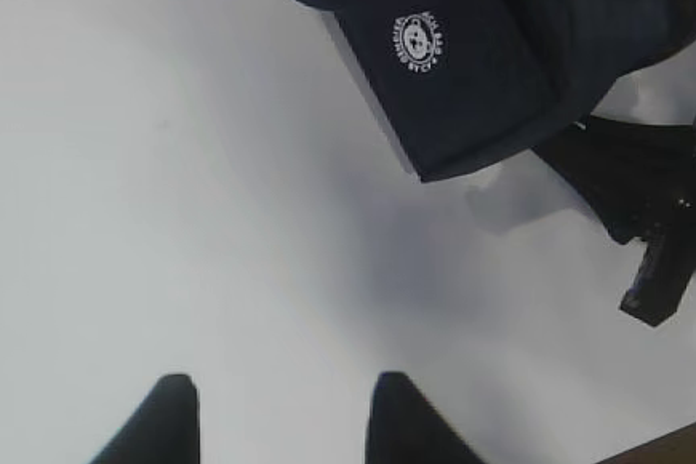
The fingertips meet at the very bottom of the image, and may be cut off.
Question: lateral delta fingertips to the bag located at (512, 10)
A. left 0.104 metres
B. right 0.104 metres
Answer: B

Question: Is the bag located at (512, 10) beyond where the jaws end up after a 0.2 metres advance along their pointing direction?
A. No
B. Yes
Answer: B

